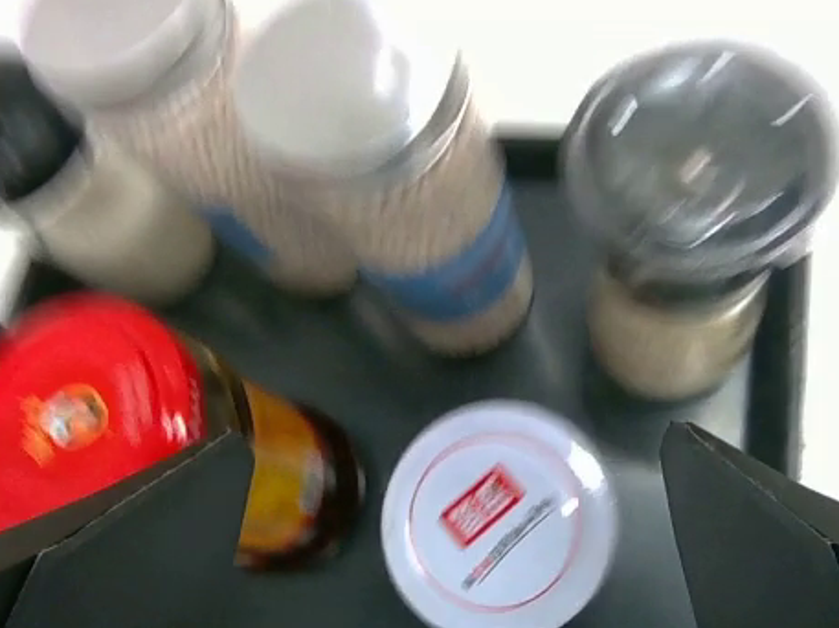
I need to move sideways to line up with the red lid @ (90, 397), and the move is 8.8 centimetres left.
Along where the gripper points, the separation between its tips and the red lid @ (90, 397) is 2.1 centimetres.
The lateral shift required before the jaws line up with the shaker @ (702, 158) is 5.7 centimetres right.
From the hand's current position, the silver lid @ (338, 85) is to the left.
